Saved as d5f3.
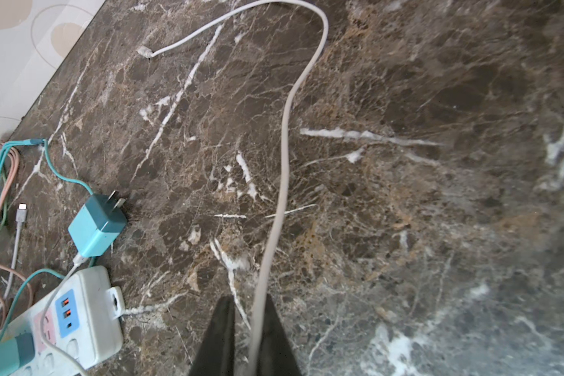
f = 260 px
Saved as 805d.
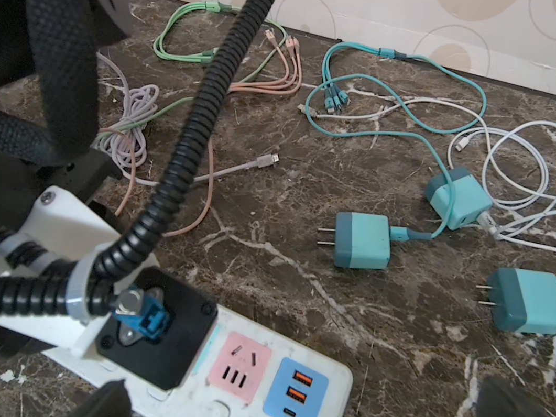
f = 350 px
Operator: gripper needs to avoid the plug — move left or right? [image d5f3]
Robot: Right.
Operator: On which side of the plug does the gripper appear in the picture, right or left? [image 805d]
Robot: Left.
